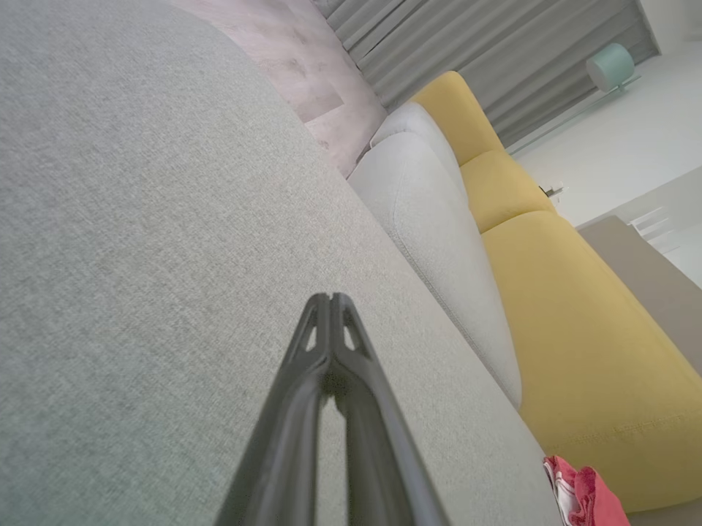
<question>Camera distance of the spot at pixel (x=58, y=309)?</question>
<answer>roughly 11.3 centimetres</answer>
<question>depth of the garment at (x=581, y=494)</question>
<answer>roughly 47.0 centimetres</answer>
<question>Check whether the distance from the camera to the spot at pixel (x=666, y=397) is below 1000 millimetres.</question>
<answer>yes</answer>
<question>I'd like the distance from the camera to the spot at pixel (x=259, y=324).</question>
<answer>roughly 18.3 centimetres</answer>
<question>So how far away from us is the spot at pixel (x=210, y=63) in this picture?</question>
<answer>roughly 29.4 centimetres</answer>
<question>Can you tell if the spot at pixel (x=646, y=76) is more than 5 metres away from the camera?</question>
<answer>no</answer>
